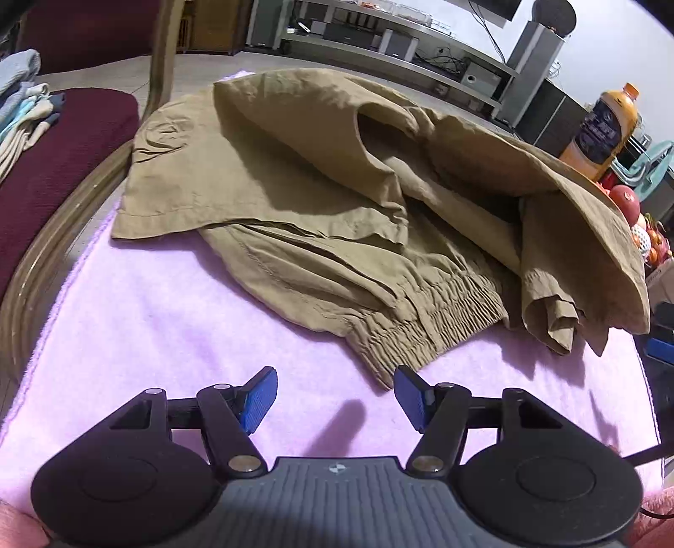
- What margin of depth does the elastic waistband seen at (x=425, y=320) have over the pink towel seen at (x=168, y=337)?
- approximately 3.3 cm
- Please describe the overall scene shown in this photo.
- A crumpled khaki garment with a gathered elastic section lies on a pale pink or lilac cloth, in front of a black gripper with blue fingertips. A chair with a dark red seat holding some folded fabric stands at the left, and a bottle with an orange cap is at the right. Shelves holding electronic equipment stand against a white wall in the background.
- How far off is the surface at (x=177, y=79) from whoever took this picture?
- approximately 119.9 cm
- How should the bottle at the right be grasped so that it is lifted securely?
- Around its body, kept upright.
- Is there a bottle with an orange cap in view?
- Yes, a bottle with an orange cap is visible at the upper right.
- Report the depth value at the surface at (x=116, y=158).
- approximately 23.0 cm
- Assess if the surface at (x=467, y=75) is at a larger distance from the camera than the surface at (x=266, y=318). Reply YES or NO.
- YES
